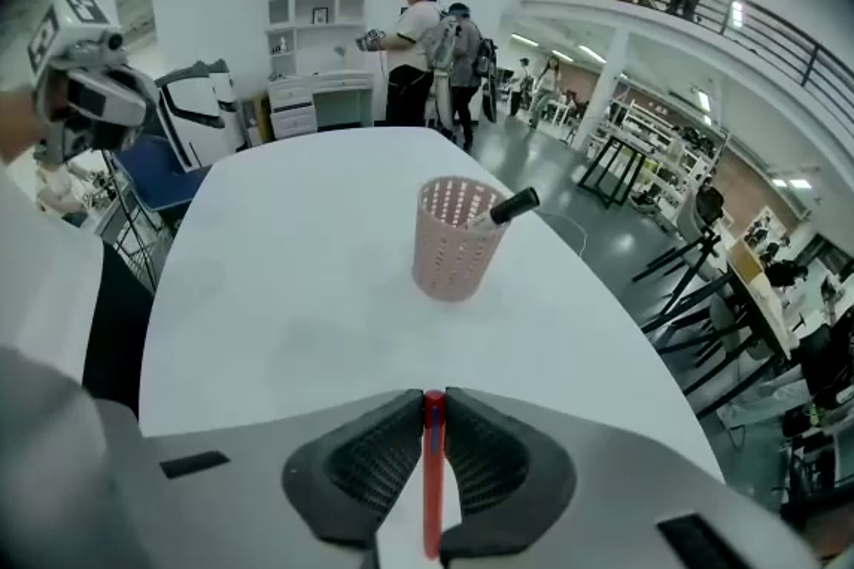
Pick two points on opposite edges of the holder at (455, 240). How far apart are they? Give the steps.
Real span ≈ 13.1 cm
Opposite edges: (457, 300), (465, 177)
Apparent span = √((465 - 457)² + (300 - 177)²) = 123 px
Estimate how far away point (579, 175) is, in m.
2.645
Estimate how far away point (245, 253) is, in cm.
25.7
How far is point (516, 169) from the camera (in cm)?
234.8
